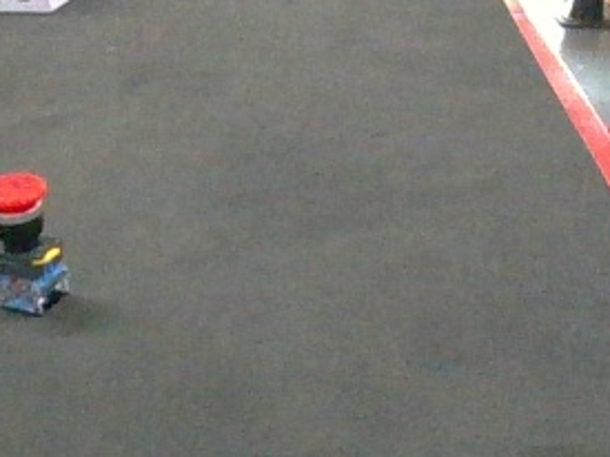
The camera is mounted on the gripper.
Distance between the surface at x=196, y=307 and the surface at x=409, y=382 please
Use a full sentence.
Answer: Measured point to point, the surface at x=196, y=307 and the surface at x=409, y=382 are 14.7 centimetres apart.
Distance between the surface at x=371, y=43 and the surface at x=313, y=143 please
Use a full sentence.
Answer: Measured point to point, the surface at x=371, y=43 and the surface at x=313, y=143 are 31.9 centimetres apart.
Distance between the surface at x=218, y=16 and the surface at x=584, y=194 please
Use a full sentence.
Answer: Measured point to point, the surface at x=218, y=16 and the surface at x=584, y=194 are 64.2 centimetres apart.
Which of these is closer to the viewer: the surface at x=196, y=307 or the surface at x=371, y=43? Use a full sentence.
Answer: The nearer to the camera, of the surface at x=196, y=307 and the surface at x=371, y=43, is the surface at x=196, y=307.
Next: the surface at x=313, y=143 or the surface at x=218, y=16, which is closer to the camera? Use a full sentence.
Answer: Looking at the surface at x=313, y=143 and the surface at x=218, y=16, the camera sits closer to the surface at x=313, y=143.
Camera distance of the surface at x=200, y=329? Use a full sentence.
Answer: From where the picture was taken, the surface at x=200, y=329 is about 52.7 centimetres away.
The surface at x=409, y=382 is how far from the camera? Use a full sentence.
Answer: The surface at x=409, y=382 lies at roughly 48.0 centimetres from the camera.
